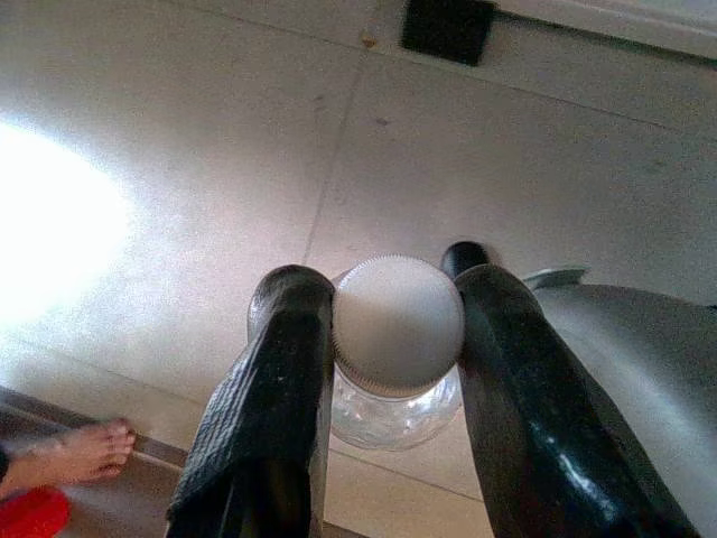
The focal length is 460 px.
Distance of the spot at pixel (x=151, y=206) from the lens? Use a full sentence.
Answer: The depth of the spot at pixel (x=151, y=206) is 69.5 centimeters.
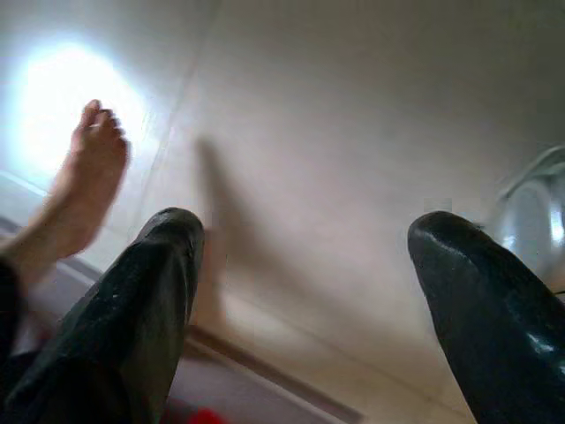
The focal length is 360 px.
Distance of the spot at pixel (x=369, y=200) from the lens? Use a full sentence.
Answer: The depth of the spot at pixel (x=369, y=200) is 53.8 centimeters.
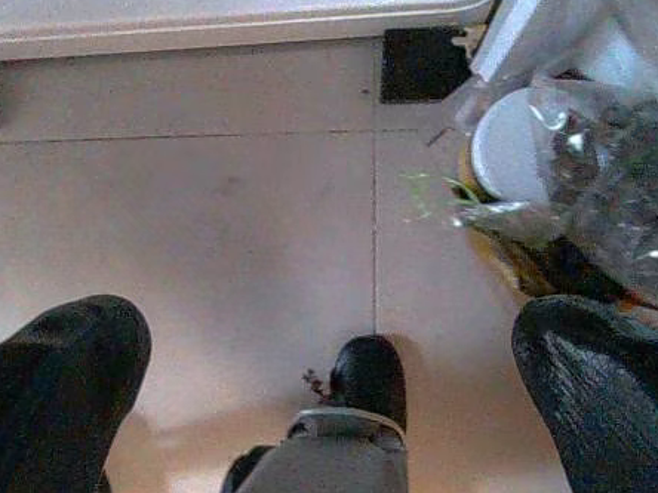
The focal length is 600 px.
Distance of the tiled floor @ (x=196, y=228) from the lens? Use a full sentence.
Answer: The depth of the tiled floor @ (x=196, y=228) is 62.5 centimeters.
